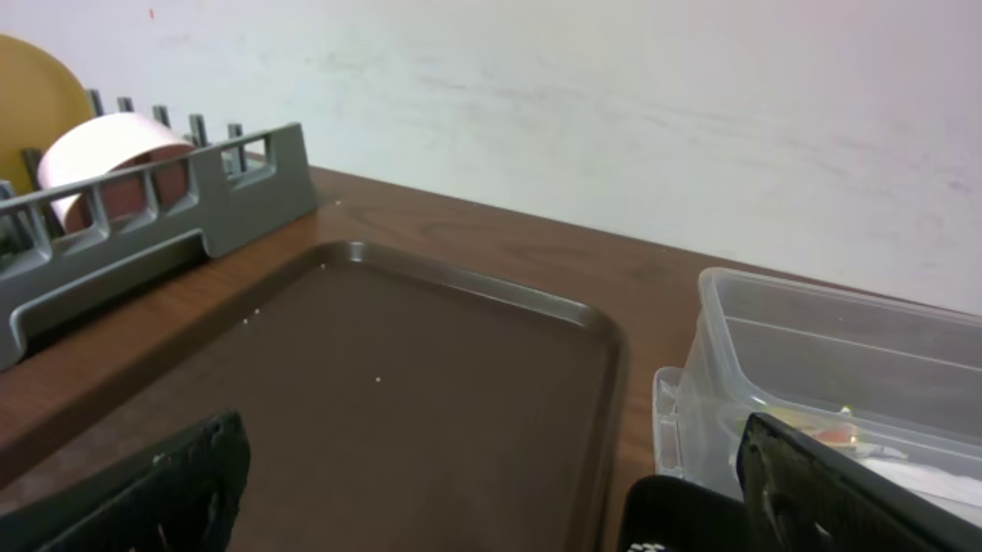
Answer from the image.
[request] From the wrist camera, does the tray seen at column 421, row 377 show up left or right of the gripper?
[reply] Left.
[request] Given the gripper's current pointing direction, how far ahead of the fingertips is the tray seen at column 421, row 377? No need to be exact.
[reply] Roughly 215 mm.
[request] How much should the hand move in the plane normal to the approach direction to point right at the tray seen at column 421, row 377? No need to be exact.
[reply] Left by 47 mm, down by 140 mm.
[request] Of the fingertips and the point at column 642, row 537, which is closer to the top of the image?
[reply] The fingertips.
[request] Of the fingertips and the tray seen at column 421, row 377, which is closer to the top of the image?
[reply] The tray seen at column 421, row 377.
